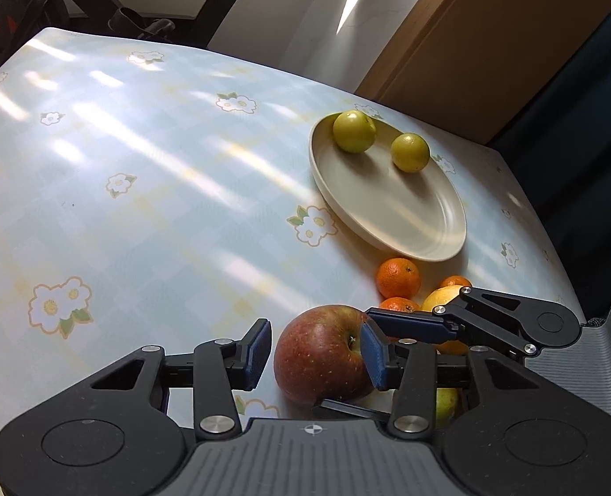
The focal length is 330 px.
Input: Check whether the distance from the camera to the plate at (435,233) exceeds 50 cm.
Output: No
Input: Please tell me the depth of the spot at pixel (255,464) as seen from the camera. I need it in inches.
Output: 2.0 in
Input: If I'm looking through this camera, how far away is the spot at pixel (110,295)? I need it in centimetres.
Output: 18.1 cm
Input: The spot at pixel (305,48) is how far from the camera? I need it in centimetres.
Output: 82.8 cm
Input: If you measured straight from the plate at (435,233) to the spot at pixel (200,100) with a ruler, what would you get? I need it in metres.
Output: 0.289 m
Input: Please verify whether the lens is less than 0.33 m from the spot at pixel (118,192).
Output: Yes
